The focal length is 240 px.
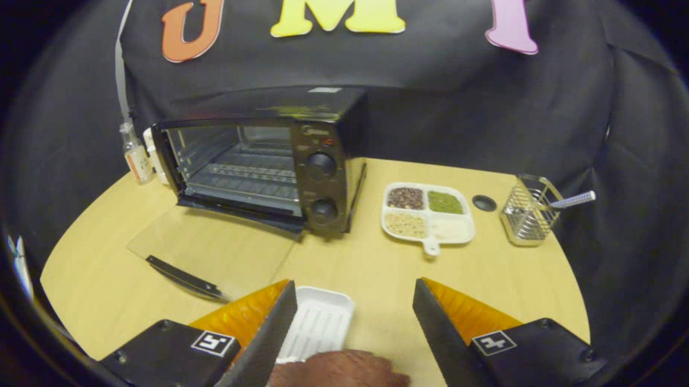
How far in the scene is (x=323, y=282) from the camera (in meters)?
0.293

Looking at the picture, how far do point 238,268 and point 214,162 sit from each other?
281mm

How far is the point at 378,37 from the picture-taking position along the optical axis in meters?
0.464

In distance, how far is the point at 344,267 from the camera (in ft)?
1.033

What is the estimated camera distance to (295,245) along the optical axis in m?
0.355

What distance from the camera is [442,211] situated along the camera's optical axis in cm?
38.3

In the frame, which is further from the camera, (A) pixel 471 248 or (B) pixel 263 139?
(B) pixel 263 139

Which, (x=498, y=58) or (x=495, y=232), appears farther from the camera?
(x=498, y=58)

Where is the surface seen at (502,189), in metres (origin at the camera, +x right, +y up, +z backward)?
(0.355, 0.010, -0.456)

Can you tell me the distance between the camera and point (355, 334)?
222 mm

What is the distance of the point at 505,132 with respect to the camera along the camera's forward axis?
540mm

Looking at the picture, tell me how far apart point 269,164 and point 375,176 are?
22.7 cm

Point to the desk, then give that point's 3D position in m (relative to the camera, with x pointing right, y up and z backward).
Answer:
(396, 276), at (0.068, -0.129, -0.297)

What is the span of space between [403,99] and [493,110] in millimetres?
254

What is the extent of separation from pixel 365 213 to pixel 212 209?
0.276 m

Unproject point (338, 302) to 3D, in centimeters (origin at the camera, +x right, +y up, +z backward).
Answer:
(-0.9, -13.9, -24.2)

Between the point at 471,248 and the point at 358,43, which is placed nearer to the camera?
the point at 471,248

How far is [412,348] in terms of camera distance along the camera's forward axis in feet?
0.655
